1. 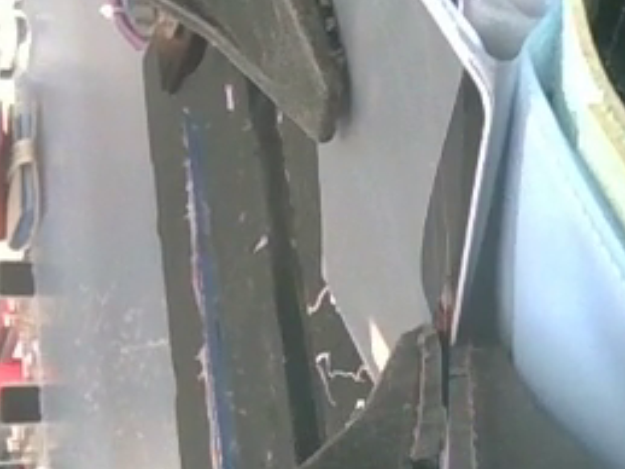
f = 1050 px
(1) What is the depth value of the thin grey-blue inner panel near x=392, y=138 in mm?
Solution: 143 mm from the camera.
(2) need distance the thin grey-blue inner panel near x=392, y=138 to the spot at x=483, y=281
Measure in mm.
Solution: Roughly 27 mm in a straight line.
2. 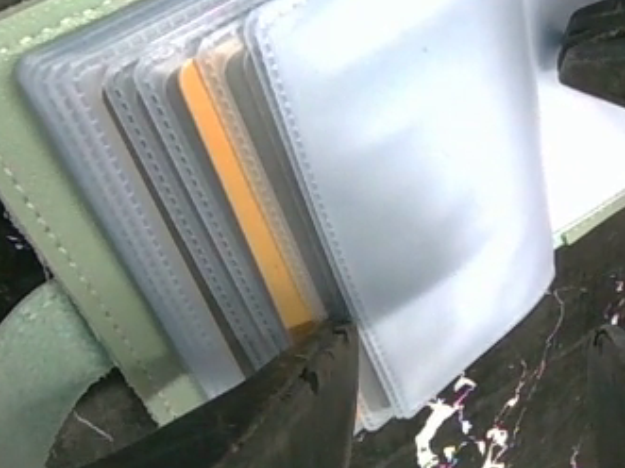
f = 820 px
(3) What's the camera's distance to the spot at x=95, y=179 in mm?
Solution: 123 mm from the camera.
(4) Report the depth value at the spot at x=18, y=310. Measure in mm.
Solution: It's roughly 137 mm from the lens.
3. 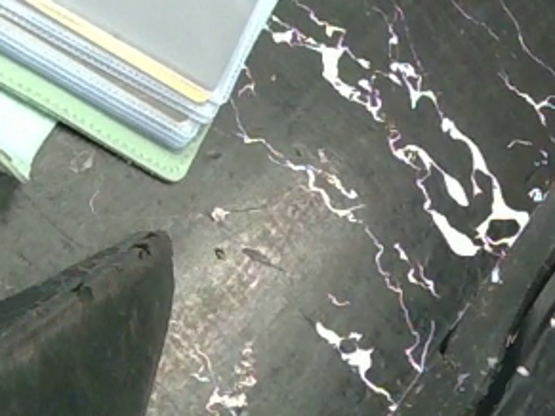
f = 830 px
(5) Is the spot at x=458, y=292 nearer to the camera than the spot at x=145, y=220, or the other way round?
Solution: The closer one is the spot at x=145, y=220.
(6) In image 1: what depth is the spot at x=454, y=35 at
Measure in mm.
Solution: The spot at x=454, y=35 sits about 119 mm away.
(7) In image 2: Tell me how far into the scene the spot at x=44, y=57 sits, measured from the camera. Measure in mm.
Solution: I'd estimate 114 mm.
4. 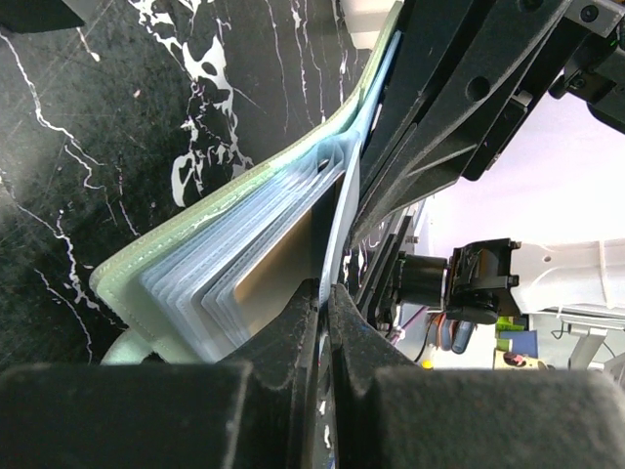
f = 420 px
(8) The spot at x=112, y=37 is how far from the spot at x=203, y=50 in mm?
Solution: Just about 46 mm.
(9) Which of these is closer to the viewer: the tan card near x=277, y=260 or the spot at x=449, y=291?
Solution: The tan card near x=277, y=260 is the nearer one.
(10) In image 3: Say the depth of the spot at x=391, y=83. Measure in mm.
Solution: Maybe 323 mm.
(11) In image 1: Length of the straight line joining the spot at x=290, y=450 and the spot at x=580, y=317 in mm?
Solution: Somewhere around 260 mm.
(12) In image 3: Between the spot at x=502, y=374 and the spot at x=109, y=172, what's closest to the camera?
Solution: the spot at x=109, y=172
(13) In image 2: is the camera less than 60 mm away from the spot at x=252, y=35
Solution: no
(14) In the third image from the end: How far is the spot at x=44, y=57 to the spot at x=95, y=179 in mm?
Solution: Looks like 18 mm.
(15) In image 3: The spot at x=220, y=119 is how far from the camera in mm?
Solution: Somewhere near 294 mm.
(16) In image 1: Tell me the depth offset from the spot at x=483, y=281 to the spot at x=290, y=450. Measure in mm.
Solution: That's about 236 mm.
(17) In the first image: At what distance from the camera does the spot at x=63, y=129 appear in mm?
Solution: The depth is 789 mm.
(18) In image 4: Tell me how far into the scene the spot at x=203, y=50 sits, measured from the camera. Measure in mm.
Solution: The camera is 175 mm from the spot at x=203, y=50.
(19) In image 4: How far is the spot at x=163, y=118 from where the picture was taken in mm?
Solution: 158 mm, roughly.
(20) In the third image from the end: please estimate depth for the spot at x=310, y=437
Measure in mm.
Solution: It's about 110 mm away.
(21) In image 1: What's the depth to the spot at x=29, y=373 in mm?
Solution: Estimated at 920 mm.
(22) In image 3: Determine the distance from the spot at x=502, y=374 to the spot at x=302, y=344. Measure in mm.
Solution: Around 92 mm.
